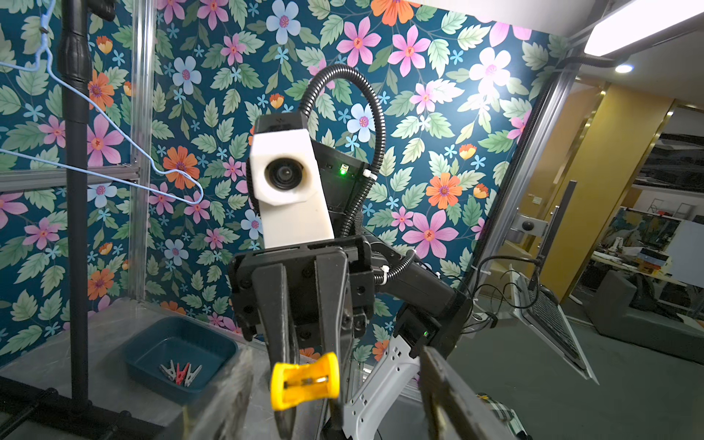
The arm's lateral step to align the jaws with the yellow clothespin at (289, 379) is 0.8 in left.
